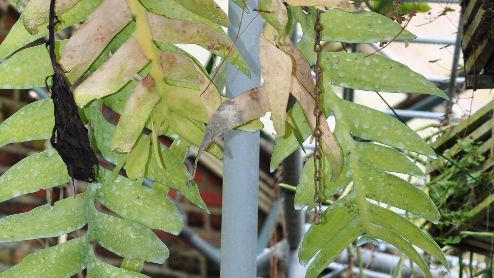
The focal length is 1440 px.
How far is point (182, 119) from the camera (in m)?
1.46
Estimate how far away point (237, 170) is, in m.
1.69
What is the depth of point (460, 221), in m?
2.24
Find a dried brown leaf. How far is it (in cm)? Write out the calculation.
Pixel: (309, 101)
Endpoints: (285, 37), (337, 172)
Size in the image = sqrt((337 - 285)**2 + (172 - 37)**2) = 145 px
Real size ~ 14.3 cm
Depth = focal length * real size / size in the image = 1440 * 14.3 / 145 = 142.0 cm
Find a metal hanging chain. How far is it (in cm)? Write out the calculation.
Pixel: (317, 122)
Endpoints: (317, 10), (317, 222)
Size in the image = 222 - 10 = 212 px
Real size ~ 21.8 cm
Depth = focal length * real size / size in the image = 1440 * 21.8 / 212 = 148.1 cm
